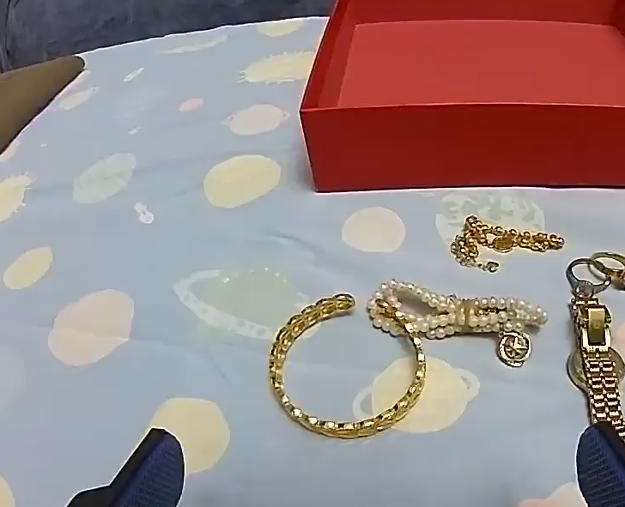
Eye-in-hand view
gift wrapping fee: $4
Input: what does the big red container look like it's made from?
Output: it looks like it's made of stiff cardboard.
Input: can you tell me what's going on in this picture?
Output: several pieces of jewelry are laid out on a light blue planet-patterned cloth near an open red box, with two dark gripper tips at the bottom.
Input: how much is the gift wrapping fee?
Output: the gift wrapping fee is $4.
Input: What's the distance from my viewpoint to the spot at (39, 316)? Use cm.
Output: 24.8 centimeters
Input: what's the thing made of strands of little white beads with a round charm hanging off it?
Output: a beaded pearl bracelet
Input: Which is at a greater distance from the camera, the open red box at (528, 144) or the gold watch at (597, 367)?
Output: the open red box
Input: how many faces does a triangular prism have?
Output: a triangular prism has five faces.
